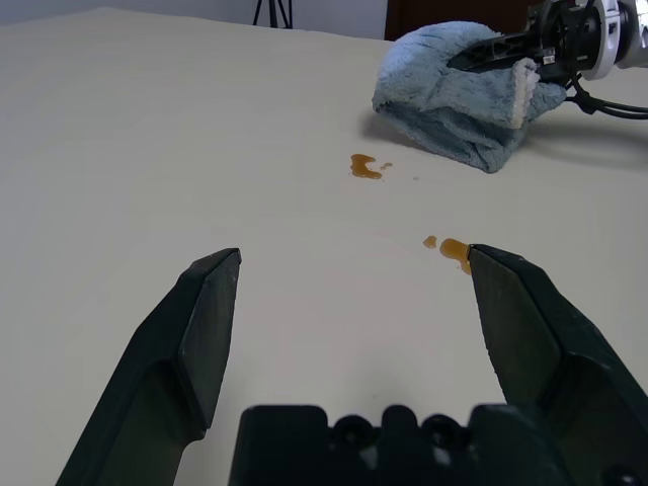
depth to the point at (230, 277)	11.7 cm
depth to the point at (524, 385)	8.8 cm
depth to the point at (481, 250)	11.5 cm
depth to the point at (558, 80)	34.0 cm
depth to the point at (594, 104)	36.7 cm
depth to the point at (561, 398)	7.9 cm
